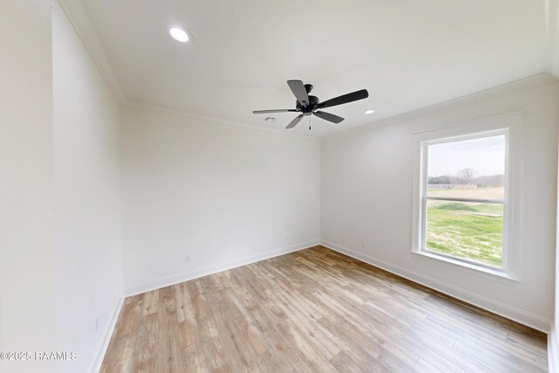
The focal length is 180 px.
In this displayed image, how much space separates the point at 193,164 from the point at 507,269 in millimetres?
4194

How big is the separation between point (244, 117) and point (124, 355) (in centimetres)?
306

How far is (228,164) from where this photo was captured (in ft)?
10.5

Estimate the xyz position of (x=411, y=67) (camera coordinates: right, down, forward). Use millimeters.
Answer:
(1249, -1121, 1724)

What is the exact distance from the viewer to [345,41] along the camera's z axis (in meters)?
1.42

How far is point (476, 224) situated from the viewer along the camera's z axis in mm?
2326

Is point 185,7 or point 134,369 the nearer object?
point 185,7

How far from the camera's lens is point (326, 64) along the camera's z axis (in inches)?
66.4

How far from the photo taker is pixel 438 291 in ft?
8.22

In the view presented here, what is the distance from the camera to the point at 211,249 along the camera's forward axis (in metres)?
3.04

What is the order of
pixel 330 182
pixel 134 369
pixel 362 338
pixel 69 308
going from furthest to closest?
1. pixel 330 182
2. pixel 362 338
3. pixel 134 369
4. pixel 69 308

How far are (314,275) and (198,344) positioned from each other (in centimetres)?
180

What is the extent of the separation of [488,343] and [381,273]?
1.33m

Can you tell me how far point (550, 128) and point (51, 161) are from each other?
3.97 m

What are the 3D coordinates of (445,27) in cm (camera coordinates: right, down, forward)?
(116, -111, 128)

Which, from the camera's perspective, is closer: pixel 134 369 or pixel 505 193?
pixel 134 369

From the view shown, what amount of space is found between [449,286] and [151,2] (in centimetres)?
411

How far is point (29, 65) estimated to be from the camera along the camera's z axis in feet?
2.71

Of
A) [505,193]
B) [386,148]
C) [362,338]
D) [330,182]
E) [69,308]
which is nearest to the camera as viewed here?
[69,308]

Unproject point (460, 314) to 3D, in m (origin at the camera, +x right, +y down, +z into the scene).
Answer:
(2.06, 1.45, 2.08)

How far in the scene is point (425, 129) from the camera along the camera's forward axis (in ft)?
8.73

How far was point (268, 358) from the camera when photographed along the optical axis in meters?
1.55

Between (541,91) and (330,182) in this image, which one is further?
(330,182)
